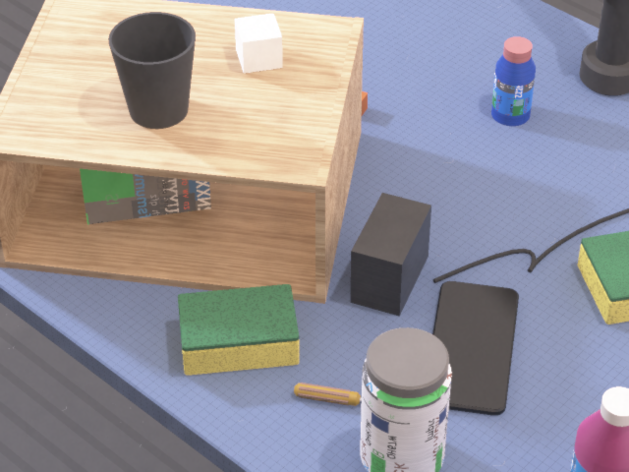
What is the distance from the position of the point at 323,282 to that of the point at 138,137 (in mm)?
227

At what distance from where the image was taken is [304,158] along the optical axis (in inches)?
57.45

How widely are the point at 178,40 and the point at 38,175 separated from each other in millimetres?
262

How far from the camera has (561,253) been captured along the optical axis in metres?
1.589

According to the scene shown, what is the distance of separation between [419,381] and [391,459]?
9.6cm

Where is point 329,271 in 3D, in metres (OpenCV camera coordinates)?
(0.015, 0.036, 1.550)

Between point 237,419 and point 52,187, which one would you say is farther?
point 52,187

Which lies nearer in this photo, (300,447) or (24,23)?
(300,447)

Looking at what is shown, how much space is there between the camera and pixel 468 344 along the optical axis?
1.488 metres

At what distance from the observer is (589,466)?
1267 millimetres

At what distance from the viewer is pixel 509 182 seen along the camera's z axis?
5.466 feet

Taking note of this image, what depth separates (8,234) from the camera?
1.570 metres

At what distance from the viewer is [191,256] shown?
5.164 feet

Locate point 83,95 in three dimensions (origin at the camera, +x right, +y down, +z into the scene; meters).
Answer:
(-0.226, -0.137, 1.527)

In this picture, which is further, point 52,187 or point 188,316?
point 52,187

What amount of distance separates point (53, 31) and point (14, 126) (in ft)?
0.497

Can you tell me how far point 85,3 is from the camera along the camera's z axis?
1.638m

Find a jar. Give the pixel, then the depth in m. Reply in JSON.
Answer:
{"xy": [405, 402], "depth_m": 1.295}
